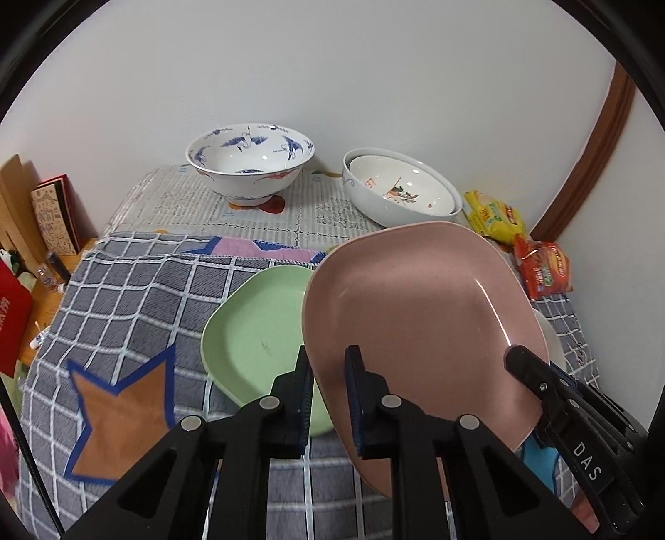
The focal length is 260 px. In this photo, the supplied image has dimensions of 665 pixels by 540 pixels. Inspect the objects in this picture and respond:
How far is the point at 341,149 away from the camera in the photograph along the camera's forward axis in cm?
41.3

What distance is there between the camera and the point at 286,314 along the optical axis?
9.76 inches

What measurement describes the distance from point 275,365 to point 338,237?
0.191 metres

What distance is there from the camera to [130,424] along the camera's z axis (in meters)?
0.140

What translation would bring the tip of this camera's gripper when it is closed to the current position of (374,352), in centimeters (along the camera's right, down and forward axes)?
(2.6, 0.0, 0.5)

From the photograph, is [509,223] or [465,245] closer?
[465,245]

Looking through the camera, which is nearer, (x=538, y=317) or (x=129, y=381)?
(x=129, y=381)

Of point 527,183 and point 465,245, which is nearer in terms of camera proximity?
point 465,245

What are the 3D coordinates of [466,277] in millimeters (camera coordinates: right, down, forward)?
(96, -8, 158)

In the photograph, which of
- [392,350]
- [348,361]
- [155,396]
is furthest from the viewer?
[155,396]

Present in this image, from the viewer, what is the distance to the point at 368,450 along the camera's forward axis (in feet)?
0.211

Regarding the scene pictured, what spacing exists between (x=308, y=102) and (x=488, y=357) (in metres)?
0.429

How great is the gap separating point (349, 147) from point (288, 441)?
1.513 feet

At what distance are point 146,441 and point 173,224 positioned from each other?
0.887 ft

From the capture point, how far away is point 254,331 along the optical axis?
0.233 metres

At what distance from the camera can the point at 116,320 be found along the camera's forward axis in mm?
190

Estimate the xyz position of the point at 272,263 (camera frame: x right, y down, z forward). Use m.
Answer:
(-0.061, -0.028, 0.270)

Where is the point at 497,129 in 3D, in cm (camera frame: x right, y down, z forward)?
(34.6, -32.5, 36.0)

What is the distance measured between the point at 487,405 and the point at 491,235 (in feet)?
1.308

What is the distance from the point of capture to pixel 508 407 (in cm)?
11.8

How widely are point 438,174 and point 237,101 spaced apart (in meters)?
0.372

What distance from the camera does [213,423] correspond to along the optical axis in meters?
0.068

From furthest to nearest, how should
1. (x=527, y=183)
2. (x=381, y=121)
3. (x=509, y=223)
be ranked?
(x=527, y=183)
(x=509, y=223)
(x=381, y=121)

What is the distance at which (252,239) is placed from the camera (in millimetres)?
306

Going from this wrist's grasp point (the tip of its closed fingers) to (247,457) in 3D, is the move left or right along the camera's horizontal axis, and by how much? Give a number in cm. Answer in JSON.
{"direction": "left", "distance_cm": 2.0}

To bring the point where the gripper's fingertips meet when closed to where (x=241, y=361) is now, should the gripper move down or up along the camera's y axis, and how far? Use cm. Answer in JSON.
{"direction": "down", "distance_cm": 3.0}

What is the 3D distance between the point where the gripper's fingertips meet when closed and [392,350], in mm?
37
